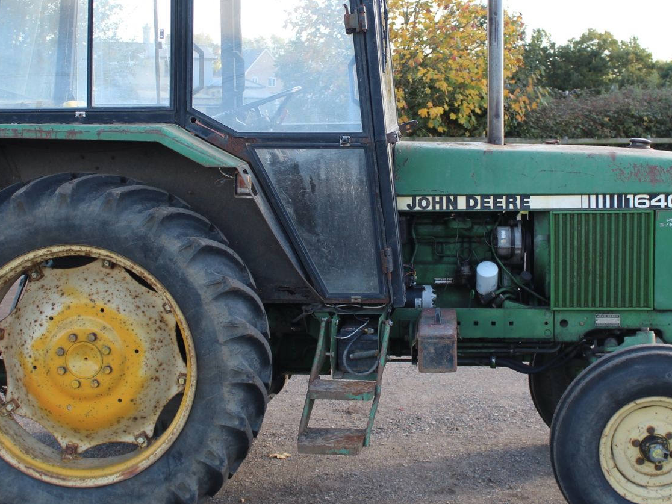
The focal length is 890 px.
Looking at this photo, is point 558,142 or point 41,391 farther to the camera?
point 558,142

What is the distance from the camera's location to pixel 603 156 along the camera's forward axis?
13.5ft

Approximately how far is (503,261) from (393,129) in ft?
2.72

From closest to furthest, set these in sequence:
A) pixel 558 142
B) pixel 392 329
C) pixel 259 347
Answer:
pixel 259 347, pixel 392 329, pixel 558 142

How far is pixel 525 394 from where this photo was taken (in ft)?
18.2

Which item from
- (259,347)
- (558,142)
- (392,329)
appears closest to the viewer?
(259,347)

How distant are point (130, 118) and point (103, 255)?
24.3 inches

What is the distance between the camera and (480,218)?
168 inches

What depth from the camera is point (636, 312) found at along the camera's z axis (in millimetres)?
4130

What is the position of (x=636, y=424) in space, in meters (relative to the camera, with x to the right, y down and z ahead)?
(1.20, 0.69, 3.60)

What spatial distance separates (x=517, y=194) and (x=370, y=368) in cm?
105

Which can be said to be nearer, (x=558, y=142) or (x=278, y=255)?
(x=278, y=255)

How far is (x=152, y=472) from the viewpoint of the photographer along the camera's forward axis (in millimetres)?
3609

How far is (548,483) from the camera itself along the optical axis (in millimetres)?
4247

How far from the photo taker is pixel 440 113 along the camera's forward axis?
12676 millimetres

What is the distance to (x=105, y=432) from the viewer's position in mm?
3852

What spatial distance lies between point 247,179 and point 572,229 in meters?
1.55

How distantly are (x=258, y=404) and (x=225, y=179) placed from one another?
936 millimetres

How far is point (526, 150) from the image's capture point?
13.7ft

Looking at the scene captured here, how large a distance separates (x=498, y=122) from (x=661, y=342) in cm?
129

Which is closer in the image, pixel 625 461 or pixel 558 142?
pixel 625 461

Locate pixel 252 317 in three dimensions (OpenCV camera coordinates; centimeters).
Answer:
(-33, 26, 359)

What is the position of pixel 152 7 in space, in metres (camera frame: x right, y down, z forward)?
(-0.79, -1.05, 3.80)
